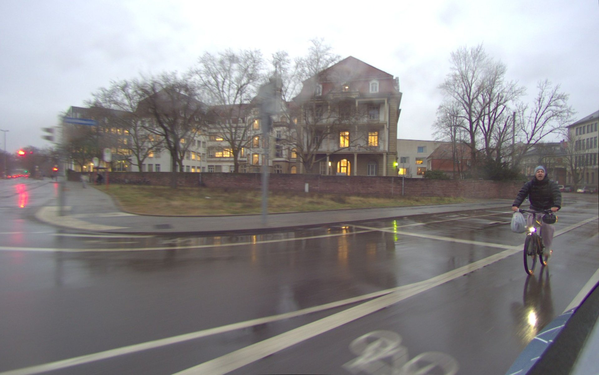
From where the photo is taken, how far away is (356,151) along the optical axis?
160ft

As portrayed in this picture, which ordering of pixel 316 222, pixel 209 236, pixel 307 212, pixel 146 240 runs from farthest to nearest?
pixel 307 212
pixel 316 222
pixel 209 236
pixel 146 240

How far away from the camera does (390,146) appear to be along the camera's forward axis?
50105mm

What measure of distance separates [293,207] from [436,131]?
64.0 metres

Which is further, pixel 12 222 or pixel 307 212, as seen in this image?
pixel 307 212

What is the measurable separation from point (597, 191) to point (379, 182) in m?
71.4

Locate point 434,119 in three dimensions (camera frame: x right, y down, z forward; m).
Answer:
(31.27, -13.94, 69.60)

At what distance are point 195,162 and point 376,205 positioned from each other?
68461 millimetres

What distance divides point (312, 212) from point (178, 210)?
6.05m

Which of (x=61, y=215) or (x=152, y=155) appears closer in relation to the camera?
(x=61, y=215)

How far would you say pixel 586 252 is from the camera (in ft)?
24.1

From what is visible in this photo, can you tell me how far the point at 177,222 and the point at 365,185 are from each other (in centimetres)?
3087

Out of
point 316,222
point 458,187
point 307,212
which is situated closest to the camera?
point 316,222

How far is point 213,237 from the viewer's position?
28.9ft

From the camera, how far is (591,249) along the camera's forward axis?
7660 mm

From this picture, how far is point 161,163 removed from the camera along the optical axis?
7050cm

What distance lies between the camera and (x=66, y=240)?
25.5 ft

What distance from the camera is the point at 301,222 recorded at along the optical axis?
11.5 metres

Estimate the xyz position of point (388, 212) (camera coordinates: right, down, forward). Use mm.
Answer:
(4906, 1442, 16333)

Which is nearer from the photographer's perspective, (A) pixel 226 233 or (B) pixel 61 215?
(A) pixel 226 233

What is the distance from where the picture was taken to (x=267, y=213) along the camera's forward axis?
1378cm

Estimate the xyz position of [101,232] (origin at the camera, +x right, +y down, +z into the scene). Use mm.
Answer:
(-5643, 1359, 9029)

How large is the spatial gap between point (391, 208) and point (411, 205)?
11.0 feet
